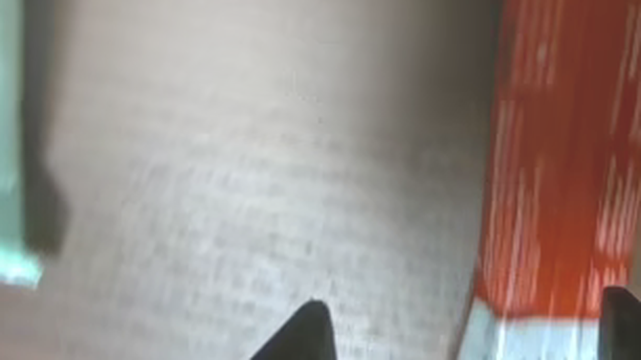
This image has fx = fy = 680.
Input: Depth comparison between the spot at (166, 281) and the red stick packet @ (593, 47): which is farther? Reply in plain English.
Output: Ranking the spot at (166, 281) and the red stick packet @ (593, 47) by depth, the farther comes out as the spot at (166, 281).
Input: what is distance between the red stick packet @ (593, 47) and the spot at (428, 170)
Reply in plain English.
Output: distance from the red stick packet @ (593, 47) to the spot at (428, 170) is roughly 1.5 inches
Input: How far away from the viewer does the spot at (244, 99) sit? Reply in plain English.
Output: The distance between the lens and the spot at (244, 99) is 4.9 inches.
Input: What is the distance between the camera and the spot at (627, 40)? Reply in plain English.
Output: The distance from the camera to the spot at (627, 40) is 3.9 inches.
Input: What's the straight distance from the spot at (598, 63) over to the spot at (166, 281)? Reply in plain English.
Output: Going straight from the spot at (598, 63) to the spot at (166, 281) covers 3.5 inches.
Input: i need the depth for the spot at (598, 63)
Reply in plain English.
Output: The distance from the camera to the spot at (598, 63) is 3.9 inches.
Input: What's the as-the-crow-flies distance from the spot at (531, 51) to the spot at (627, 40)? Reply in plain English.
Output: As the crow flies, the spot at (531, 51) to the spot at (627, 40) is 0.6 inches.
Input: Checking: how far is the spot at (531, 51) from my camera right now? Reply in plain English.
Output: Looking through the camera, the spot at (531, 51) is about 4.0 inches away.
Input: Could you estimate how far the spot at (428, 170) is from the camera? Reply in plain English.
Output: The photo places the spot at (428, 170) at a depth of 4.8 inches.
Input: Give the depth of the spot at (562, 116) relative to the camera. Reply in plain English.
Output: The distance from the camera to the spot at (562, 116) is 4.1 inches.
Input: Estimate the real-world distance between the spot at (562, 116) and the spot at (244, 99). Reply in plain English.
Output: As the crow flies, the spot at (562, 116) to the spot at (244, 99) is 2.2 inches.
